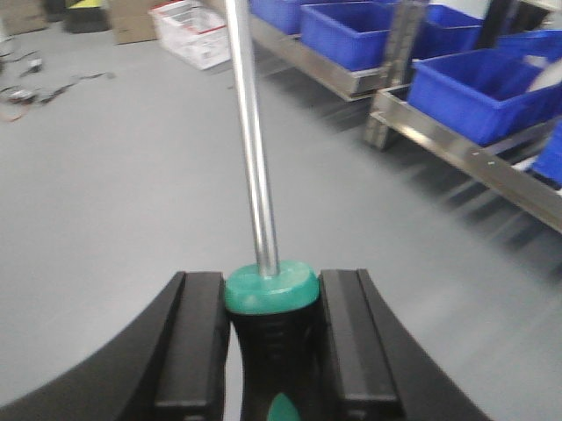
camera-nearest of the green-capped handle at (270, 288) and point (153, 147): The green-capped handle at (270, 288)
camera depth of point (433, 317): 135 cm
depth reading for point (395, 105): 160 cm
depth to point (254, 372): 11 cm
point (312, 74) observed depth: 193 cm
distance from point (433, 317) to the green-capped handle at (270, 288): 138 cm
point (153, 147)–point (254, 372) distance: 195 cm
